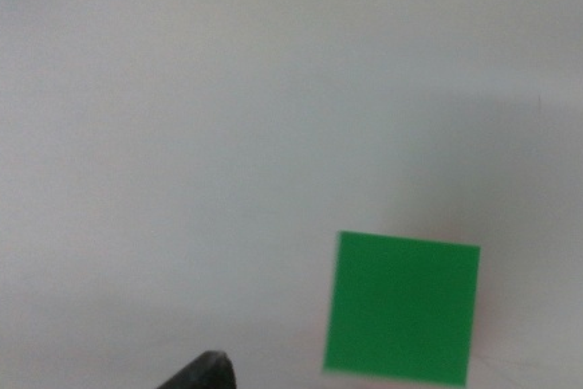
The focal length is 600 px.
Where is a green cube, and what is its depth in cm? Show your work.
Pixel: (406, 279)
Opposite edges: (333, 300), (472, 317)
Apparent size = sqrt((472 - 333)^2 + (317 - 300)^2) = 140 px
Actual size: about 4.7 cm
Depth = focal length * actual size / apparent size = 600 * 4.7 / 140 = 20.1 cm
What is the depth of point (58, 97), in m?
0.330
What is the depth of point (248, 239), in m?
0.312
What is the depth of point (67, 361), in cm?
30.2
